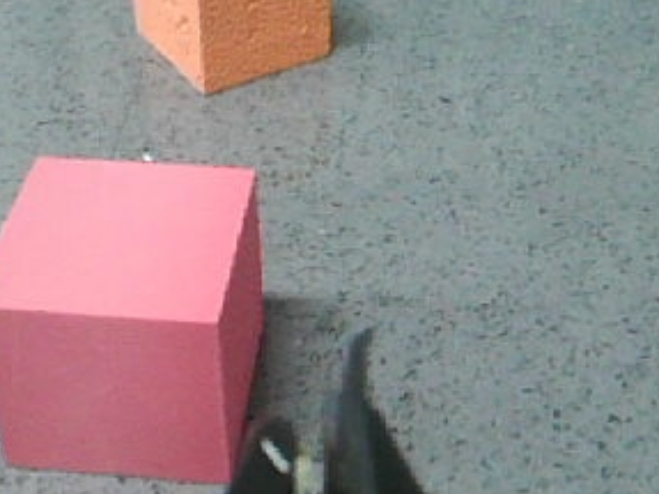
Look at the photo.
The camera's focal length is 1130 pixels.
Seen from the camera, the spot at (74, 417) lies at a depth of 29 centimetres.
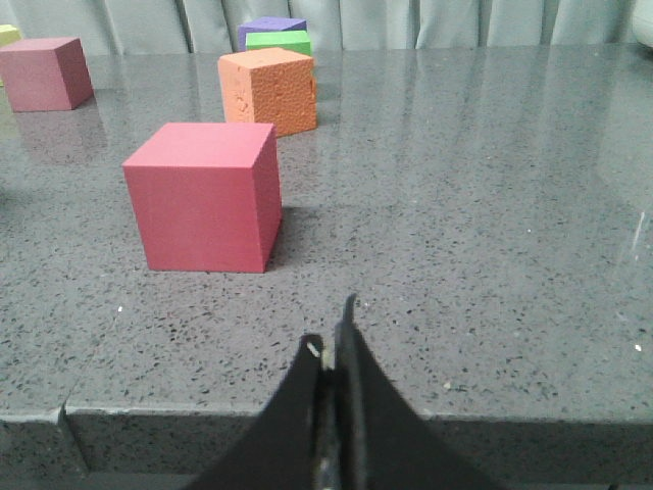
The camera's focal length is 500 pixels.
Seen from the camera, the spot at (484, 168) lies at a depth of 36 centimetres.
